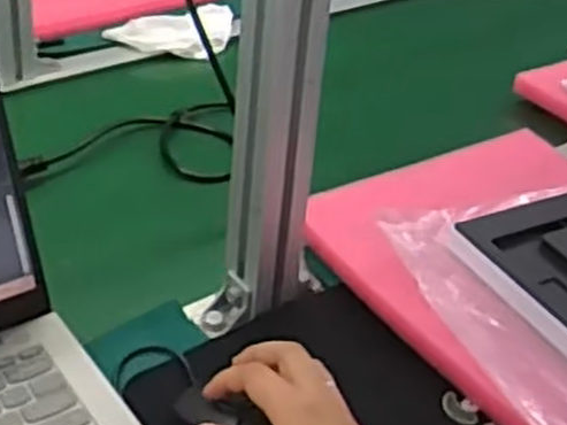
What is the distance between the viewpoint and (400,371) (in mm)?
655

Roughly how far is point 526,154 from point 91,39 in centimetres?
53.1

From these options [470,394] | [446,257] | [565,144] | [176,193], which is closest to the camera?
[470,394]

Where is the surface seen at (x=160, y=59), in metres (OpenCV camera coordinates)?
(-0.143, -0.179, 1.047)

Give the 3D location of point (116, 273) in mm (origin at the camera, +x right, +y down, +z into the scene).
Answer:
(-135, 49, 743)

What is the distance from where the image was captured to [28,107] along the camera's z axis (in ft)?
3.112

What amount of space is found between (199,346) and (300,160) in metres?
0.153

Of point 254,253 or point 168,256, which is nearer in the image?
point 254,253

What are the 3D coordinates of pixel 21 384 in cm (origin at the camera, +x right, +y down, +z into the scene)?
(-16.8, 10.9, 59.3)

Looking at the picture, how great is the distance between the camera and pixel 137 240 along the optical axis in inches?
30.98

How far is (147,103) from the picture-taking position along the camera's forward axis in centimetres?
96.8

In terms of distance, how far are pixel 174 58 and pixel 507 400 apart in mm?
609

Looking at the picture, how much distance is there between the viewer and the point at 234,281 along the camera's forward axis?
67.2cm

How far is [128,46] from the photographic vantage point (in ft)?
3.483

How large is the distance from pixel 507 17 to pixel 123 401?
2.196 ft

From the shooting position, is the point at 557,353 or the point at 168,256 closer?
the point at 557,353

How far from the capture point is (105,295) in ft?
2.319

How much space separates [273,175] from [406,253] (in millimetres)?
145

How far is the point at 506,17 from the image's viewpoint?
103.5cm

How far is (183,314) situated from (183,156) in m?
0.252

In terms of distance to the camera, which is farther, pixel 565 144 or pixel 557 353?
pixel 565 144

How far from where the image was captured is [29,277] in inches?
25.27

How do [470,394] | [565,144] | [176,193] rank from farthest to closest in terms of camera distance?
[565,144] → [176,193] → [470,394]
